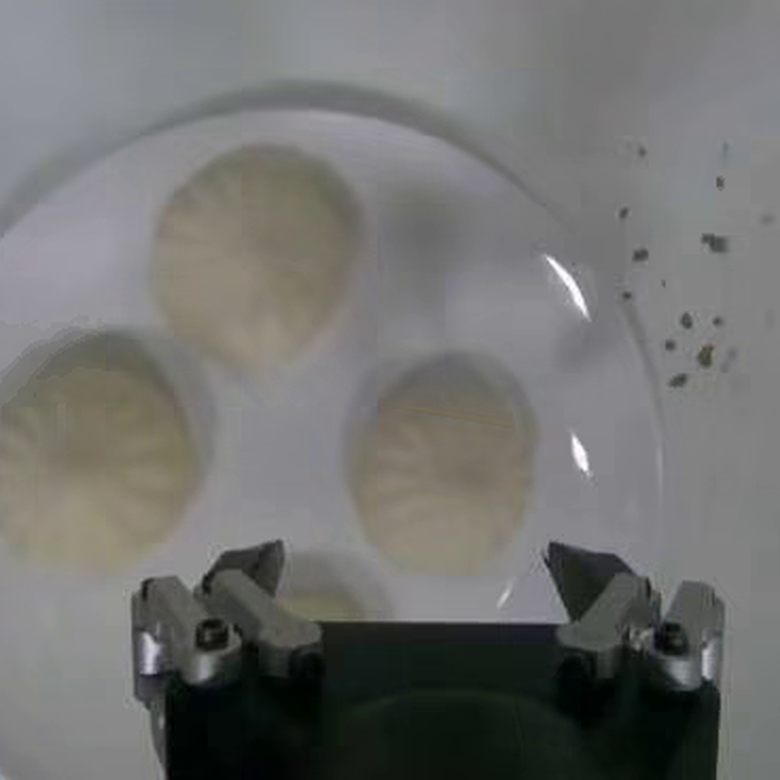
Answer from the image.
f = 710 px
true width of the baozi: 8.2 cm
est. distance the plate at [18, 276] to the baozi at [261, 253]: 9.5 cm
